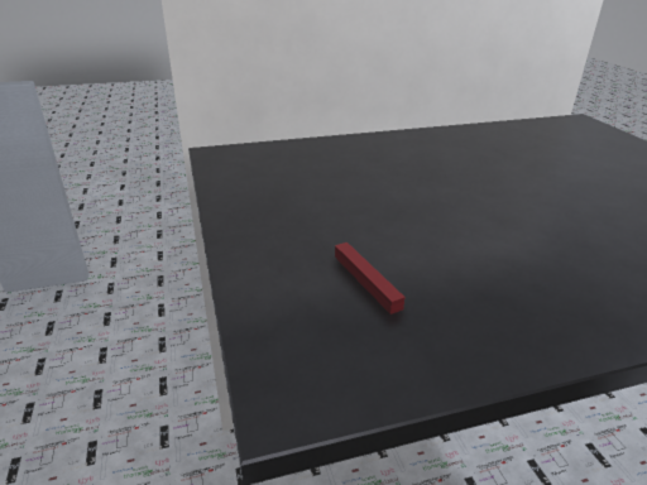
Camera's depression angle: 32 deg
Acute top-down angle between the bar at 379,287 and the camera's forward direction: 28 deg
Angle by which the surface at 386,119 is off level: 90 deg
